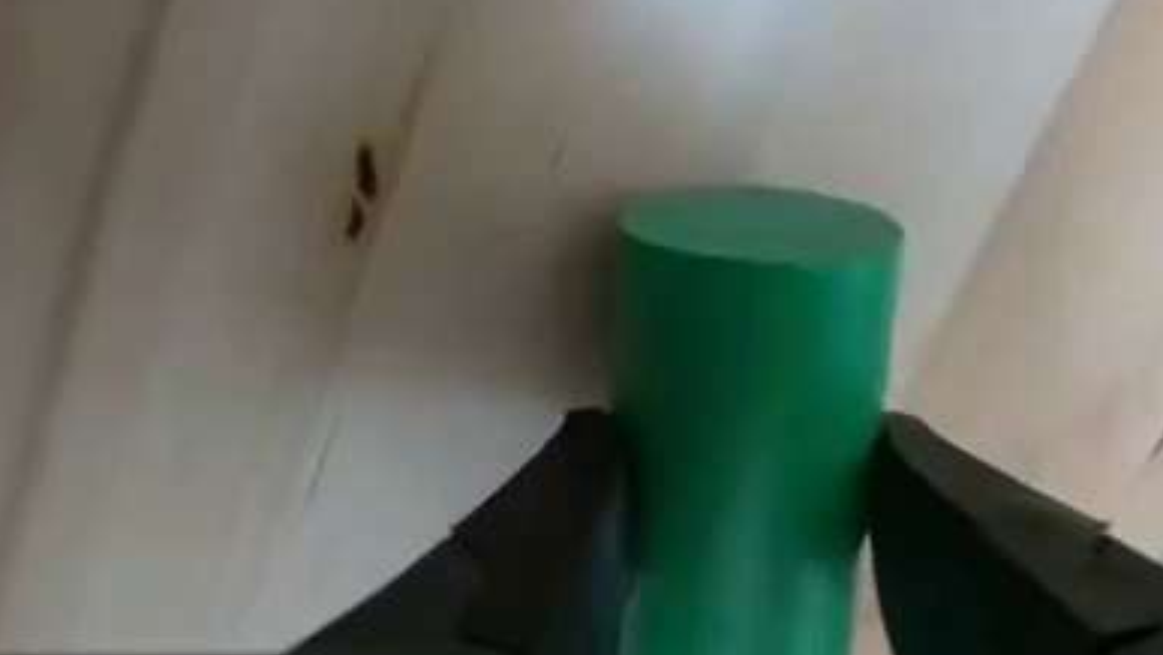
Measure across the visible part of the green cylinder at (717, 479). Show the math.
True size ≈ 2.0 cm
Edge pixels: (639, 477), (864, 485)
Size in pixels = √((864 − 639)² + (485 − 477)²) = 225 px
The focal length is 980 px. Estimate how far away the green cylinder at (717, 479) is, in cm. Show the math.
Distance from the camera = focal length × true size / size in pixels = 980 × 2.0 / 225 = 8.7 cm
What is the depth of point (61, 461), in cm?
10.7
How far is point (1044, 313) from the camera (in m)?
0.130
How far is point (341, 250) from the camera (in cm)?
10.7
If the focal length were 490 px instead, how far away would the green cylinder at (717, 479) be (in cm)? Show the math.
Distance from the camera = focal length × true size / size in pixels = 490 × 2.0 / 225 = 4.4 cm
